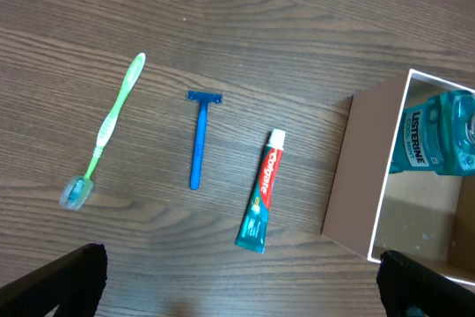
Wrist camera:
- What lateral correction lines the TCP up with the green toothbrush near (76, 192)? A rough figure will do.
- Best guess: 17 centimetres left.
- In which direction and by how much should the end effector translate sideways to align with the mouthwash bottle? A rough figure will do.
- 18 centimetres right or so.
- Depth of the mouthwash bottle from the viewer? A rough figure will do.
- The camera is 24 centimetres from the mouthwash bottle.
- Teleop check — nudging the hand 10 centimetres forward, would it still be short of the green toothbrush? Return a boolean.
- True
